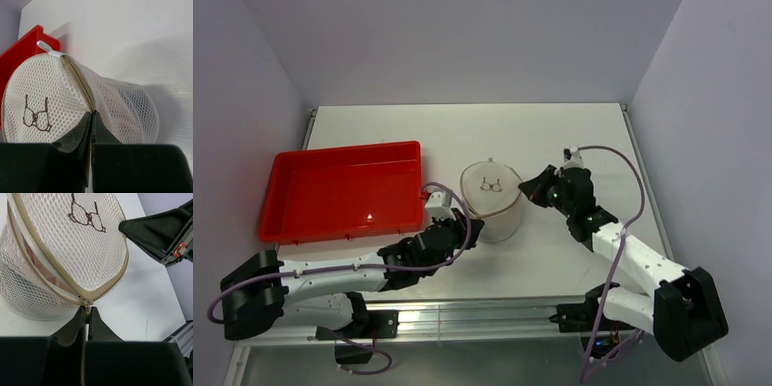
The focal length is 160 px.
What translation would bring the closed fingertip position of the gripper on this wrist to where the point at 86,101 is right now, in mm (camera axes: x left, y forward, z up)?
(6, -2, 13)

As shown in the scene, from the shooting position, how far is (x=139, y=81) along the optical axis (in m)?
0.28

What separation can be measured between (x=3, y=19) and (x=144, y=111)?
2.724 ft

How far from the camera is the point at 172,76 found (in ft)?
0.79

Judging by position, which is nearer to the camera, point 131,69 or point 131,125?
point 131,125

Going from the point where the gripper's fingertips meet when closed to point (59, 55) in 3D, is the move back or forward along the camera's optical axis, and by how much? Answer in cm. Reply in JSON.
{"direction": "forward", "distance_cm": 2.0}

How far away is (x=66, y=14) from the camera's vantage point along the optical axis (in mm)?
468

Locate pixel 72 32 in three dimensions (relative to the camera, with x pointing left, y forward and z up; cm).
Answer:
(6.6, 43.7, 17.8)

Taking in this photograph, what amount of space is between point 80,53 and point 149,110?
25.4 cm

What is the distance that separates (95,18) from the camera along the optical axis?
0.38 metres

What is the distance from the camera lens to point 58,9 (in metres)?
0.51

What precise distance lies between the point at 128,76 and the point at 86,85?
0.539 feet

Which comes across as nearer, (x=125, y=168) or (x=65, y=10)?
(x=125, y=168)

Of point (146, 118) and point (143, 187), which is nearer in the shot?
point (143, 187)

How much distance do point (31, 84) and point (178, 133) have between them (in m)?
0.21

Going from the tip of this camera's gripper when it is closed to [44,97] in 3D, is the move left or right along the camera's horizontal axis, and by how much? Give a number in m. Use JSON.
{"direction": "left", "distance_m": 0.055}

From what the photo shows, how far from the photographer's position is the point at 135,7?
0.30 m

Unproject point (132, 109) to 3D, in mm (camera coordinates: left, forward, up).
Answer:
(-46, 201, -17)

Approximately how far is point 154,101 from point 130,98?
0.07m

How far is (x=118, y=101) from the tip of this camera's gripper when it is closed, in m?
0.04

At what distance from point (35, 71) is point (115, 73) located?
0.574 feet

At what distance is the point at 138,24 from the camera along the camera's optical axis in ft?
0.96

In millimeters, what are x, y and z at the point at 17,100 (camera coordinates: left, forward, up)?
(99, 200, -5)

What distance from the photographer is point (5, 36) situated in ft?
2.47

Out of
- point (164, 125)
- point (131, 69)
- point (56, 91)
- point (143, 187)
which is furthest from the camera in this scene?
point (131, 69)

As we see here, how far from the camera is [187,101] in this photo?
22.4 cm

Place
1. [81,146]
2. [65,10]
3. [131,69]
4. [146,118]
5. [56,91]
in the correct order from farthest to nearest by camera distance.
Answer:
[65,10], [131,69], [146,118], [56,91], [81,146]
